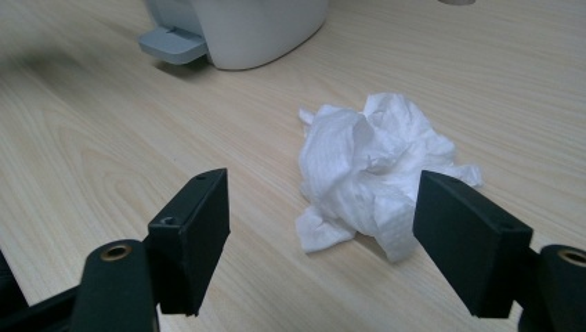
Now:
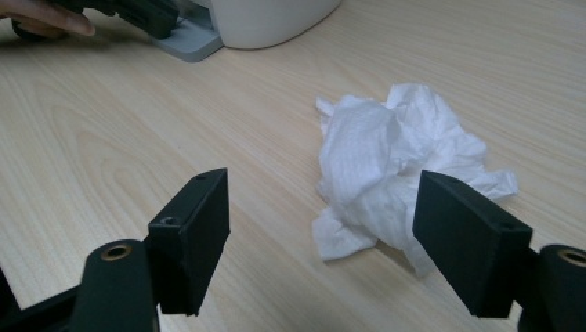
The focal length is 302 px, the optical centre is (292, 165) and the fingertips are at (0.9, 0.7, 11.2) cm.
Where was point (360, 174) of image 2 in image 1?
[331, 168]
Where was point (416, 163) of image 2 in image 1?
[388, 161]
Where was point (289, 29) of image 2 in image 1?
[275, 50]
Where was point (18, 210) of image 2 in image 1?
[28, 221]
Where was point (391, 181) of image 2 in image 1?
[361, 175]
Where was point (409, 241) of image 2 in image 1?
[378, 227]
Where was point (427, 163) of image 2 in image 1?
[401, 163]
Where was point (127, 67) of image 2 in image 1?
[127, 90]
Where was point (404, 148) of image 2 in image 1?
[377, 148]
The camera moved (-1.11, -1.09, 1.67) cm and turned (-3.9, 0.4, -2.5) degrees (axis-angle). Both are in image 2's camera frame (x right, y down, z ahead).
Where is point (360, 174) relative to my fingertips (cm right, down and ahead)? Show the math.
Same point in image 1: (331, 168)
Lens distortion: small
Corrected for the turn = (331, 168) rotated by (3.9, -0.4, 2.5) degrees = (329, 149)
Shift in x = 329 - 360 = -31 px
Pixels from centre = 329 - 292 = 37 px
Depth = (focal length × move right - pixels from centre × move ahead) / shift = (302 × (-1.11) - 37 × 1.67) / (-31) = (-335.22 - 61.79) / (-31) = -397.01 / (-31) = 12.8 cm
Right of the camera = (x - centre x) × depth / focal length = (360 - 292) × 12.8 / 302 = 2.9 cm
Down from the camera = (y - centre y) × depth / focal length = (174 - 165) × 12.8 / 302 = 0.4 cm
From the fingertips = (right, down, depth) - fingertips = (2.9, 0.4, 12.8) - (0.9, 0.7, 11.2) = (2.0, -0.3, 1.6) cm
Between the fingers? no
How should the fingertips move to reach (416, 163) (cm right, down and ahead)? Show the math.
Same point in image 1: (388, 161)
Lens distortion: small
Corrected for the turn = (388, 161) rotated by (3.9, -0.4, 2.5) degrees = (386, 145)
Shift in x = 386 - 416 = -30 px
Pixels from centre = 386 - 292 = 94 px
Depth = (focal length × move right - pixels from centre × move ahead) / shift = (302 × (-1.11) - 94 × 1.67) / (-30) = (-335.22 - 156.98) / (-30) = -492.2 / (-30) = 16.4 cm
Right of the camera = (x - centre x) × depth / focal length = (416 - 292) × 16.4 / 302 = 6.7 cm
Down from the camera = (y - centre y) × depth / focal length = (163 - 165) × 16.4 / 302 = -0.1 cm
From the fingertips = (right, down, depth) - fingertips = (6.7, -0.1, 16.4) - (0.9, 0.7, 11.2) = (5.8, -0.8, 5.2) cm
Between the fingers? no
